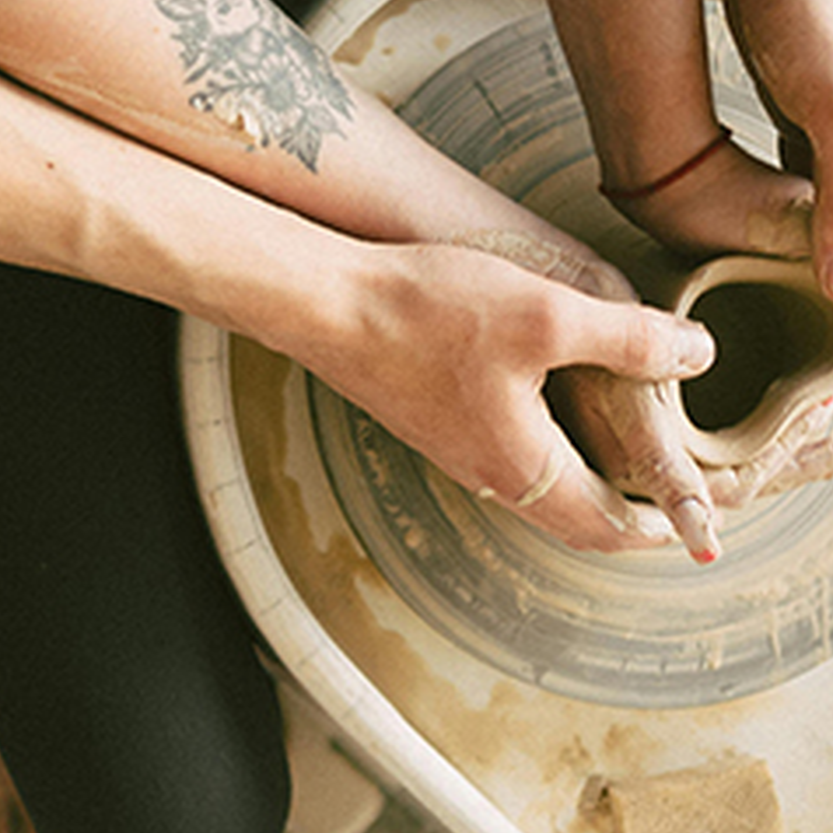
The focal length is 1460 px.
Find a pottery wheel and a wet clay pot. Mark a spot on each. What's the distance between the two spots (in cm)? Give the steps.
Pottery wheel: pixel (659, 593), depth ~ 60.3 cm
Wet clay pot: pixel (761, 355), depth ~ 60.5 cm
Offset in the image plane ~ 10.7 cm
Depth offset = 60.5 - 60.3 = 0.2 cm
Distance = sqrt(offset in the image plane**2 + depth offset**2) = sqrt(10.7**2 + 0.2**2) = 10.7 cm
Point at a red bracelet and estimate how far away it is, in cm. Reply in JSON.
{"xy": [673, 173], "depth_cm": 59.0}
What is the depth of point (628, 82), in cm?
58.7
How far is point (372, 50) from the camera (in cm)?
64.8
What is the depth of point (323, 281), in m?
0.537
